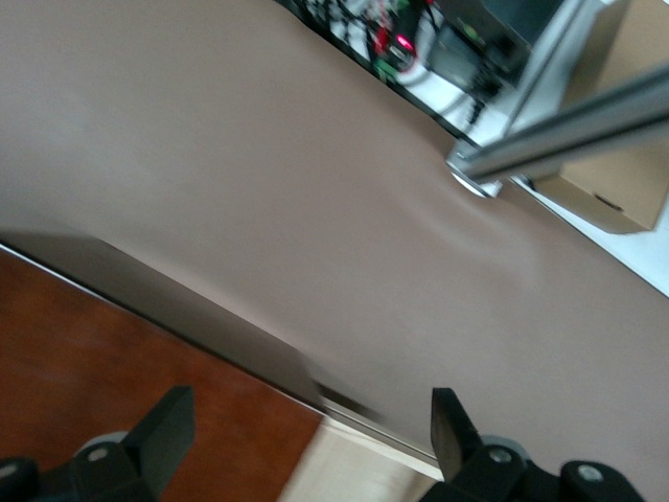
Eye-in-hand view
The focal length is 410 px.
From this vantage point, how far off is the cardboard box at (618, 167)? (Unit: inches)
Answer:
Somewhere near 19.2 in.
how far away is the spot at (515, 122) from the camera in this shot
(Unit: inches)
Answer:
Depth: 22.0 in.
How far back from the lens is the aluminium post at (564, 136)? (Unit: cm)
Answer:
That's 31.3 cm.
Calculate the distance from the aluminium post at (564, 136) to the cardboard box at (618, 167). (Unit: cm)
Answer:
Approximately 24.1 cm.
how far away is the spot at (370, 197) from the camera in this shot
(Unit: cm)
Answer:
It's 51.8 cm away.
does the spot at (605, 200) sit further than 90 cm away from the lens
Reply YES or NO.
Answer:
NO
